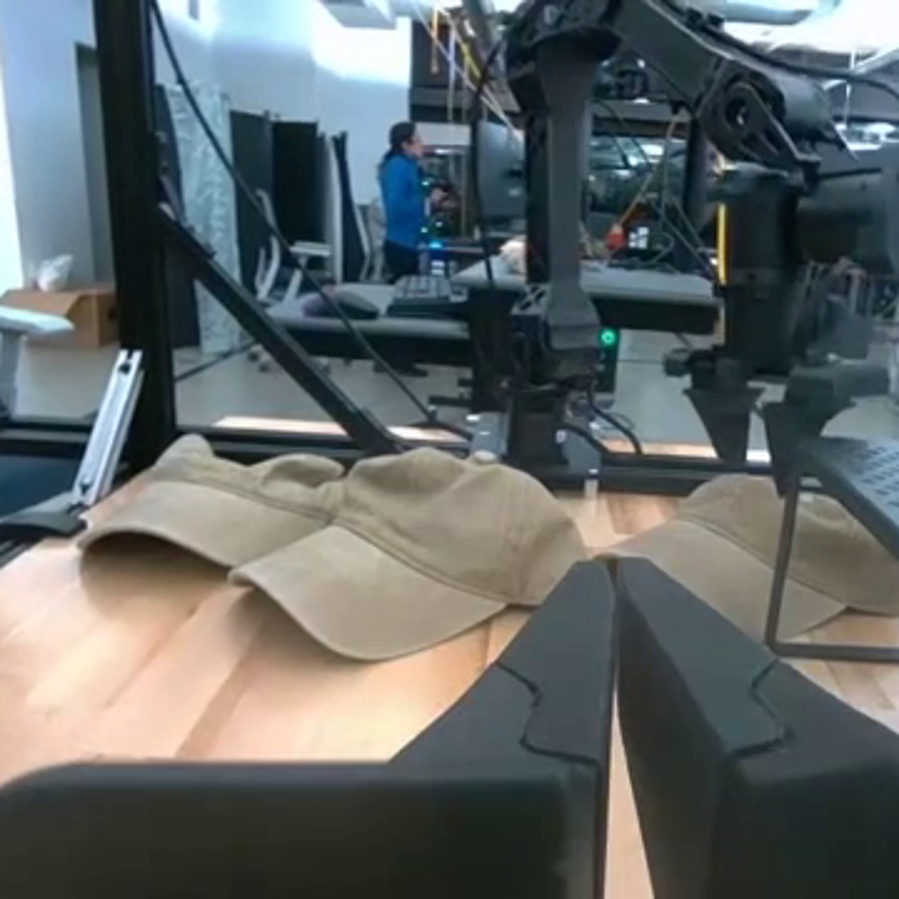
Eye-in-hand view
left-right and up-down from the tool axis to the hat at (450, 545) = left by 2.9 inches, down by 7.5 inches
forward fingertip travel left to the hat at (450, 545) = 15.2 inches
